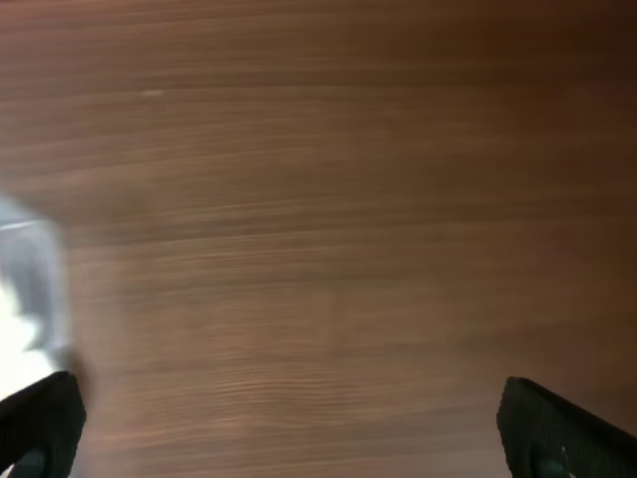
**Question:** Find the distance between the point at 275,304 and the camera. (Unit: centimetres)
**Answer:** The camera is 33.4 centimetres from the point at 275,304.

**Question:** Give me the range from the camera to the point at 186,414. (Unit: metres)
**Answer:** Looks like 0.313 metres.

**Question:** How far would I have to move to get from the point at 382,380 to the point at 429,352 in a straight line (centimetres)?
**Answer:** 4.2 centimetres or so.

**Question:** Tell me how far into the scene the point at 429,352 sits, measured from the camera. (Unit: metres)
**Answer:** Depth: 0.337 metres.

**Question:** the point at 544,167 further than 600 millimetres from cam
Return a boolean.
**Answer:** False

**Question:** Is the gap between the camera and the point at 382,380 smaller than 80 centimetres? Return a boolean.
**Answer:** True

